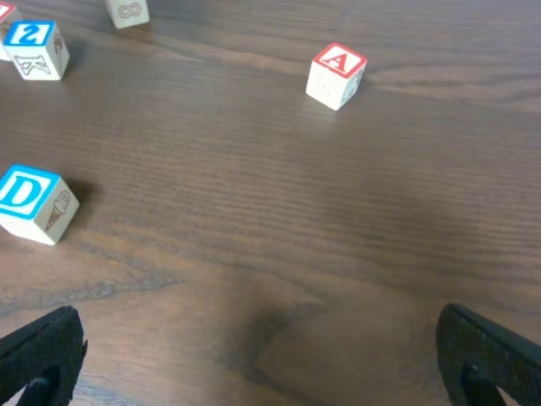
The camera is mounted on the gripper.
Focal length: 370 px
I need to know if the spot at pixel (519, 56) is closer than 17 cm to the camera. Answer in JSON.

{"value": false}

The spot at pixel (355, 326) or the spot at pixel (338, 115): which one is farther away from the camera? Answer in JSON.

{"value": "spot at pixel (338, 115)"}

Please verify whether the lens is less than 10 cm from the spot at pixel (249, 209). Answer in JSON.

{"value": false}

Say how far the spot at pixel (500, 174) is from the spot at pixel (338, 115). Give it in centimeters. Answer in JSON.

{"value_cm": 11.9}

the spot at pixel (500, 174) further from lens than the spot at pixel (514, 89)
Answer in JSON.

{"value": false}

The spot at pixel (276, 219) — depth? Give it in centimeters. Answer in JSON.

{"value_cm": 22.6}

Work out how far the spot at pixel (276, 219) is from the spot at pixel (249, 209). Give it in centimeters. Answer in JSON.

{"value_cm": 1.8}

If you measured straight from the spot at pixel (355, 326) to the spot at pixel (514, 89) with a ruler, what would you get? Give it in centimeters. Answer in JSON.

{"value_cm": 24.8}

